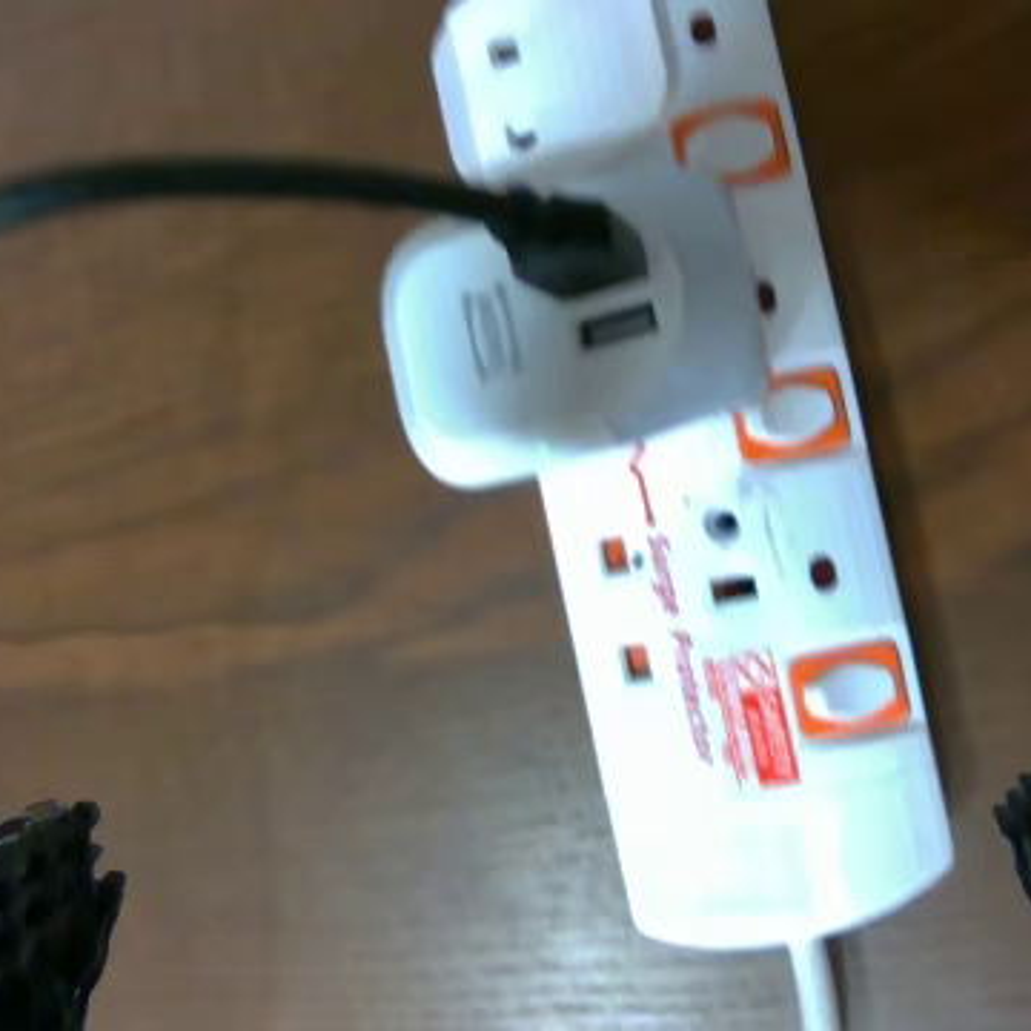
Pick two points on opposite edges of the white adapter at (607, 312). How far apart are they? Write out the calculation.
Actual size ≈ 6.7 cm
Edge pixels: (392, 376), (752, 270)
Size in pixels = √((752 − 392)² + (376 − 270)²) = 375 px
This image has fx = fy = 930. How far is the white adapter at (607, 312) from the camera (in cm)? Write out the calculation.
Depth = focal length × actual size / size in pixels = 930 × 6.7 / 375 = 16.6 cm
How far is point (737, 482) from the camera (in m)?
0.182
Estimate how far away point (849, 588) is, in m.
0.180
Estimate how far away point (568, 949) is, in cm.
22.6
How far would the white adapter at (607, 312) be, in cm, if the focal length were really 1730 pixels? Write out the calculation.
Depth = focal length × actual size / size in pixels = 1730 × 6.7 / 375 = 30.9 cm
